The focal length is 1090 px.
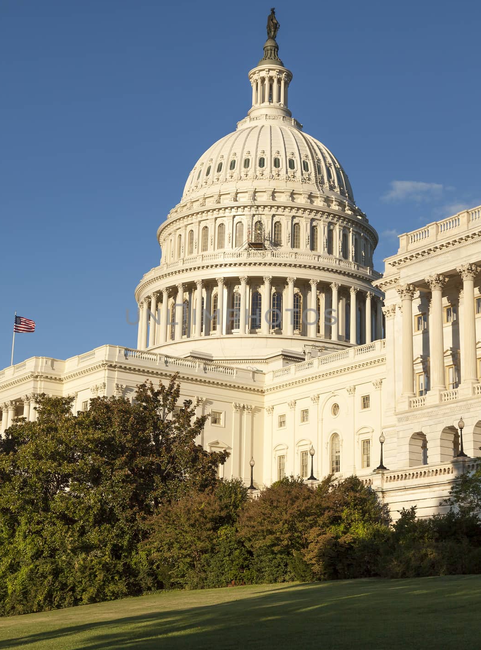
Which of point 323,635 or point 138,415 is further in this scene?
point 138,415

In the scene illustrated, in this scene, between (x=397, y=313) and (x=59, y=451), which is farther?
(x=397, y=313)

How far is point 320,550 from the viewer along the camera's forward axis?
4823 centimetres

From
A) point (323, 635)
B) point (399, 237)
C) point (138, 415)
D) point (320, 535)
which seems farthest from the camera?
point (399, 237)

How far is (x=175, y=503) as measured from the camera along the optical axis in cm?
5637

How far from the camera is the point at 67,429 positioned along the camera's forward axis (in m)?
58.1

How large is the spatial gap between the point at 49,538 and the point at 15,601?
399cm

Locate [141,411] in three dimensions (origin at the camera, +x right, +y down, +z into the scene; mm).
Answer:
(-5572, 4860, 61653)

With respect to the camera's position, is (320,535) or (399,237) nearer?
(320,535)

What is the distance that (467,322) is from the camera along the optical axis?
69.0m

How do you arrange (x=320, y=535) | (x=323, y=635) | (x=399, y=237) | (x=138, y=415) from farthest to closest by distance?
(x=399, y=237)
(x=138, y=415)
(x=320, y=535)
(x=323, y=635)

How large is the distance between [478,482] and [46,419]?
2364cm

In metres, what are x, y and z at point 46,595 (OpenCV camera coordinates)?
(-9.03, 12.59, 50.85)

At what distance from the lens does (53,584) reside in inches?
2030

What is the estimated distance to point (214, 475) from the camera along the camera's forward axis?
61.9 meters

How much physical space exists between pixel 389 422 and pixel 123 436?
21.9m

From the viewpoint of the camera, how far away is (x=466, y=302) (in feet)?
227

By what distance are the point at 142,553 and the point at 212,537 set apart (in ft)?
11.9

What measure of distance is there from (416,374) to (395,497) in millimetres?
19184

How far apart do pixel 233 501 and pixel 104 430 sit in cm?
819

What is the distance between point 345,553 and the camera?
162 ft

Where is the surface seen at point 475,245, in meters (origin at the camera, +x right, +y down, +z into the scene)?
(14.96, -5.04, 69.61)

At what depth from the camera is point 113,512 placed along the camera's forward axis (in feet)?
185
